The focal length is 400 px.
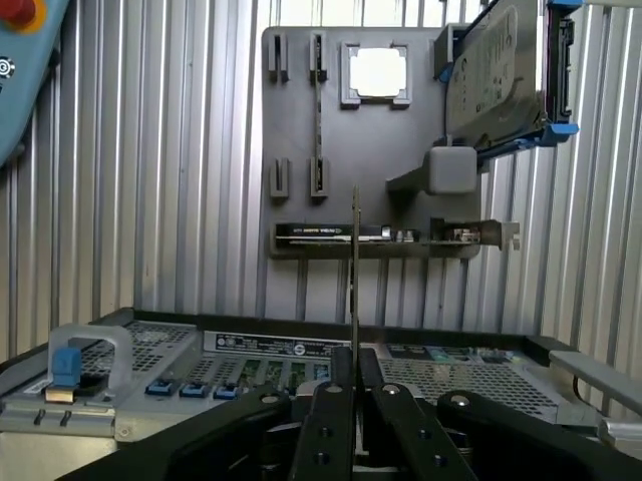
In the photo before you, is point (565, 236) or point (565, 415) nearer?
point (565, 415)

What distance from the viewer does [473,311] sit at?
0.393 metres

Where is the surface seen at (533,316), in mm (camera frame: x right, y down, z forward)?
(214, 72, 394)

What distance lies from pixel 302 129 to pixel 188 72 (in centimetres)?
12.1

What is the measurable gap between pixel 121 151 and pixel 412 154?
274 mm

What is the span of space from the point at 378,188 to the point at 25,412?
30.5 cm

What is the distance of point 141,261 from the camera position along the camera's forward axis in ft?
1.238

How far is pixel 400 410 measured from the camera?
94 millimetres

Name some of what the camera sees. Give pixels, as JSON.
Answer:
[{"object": "stick", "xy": [355, 272]}]

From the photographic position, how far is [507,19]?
259mm

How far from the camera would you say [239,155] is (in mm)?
375

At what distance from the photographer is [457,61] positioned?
33.6 cm

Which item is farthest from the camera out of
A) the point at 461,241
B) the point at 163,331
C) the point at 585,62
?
the point at 585,62

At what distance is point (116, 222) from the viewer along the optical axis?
1.224 feet

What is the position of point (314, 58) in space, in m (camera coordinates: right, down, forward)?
(-0.005, -0.163, 0.342)

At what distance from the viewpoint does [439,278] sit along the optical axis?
0.390 meters

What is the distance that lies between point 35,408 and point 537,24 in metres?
0.358

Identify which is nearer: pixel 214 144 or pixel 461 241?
pixel 461 241
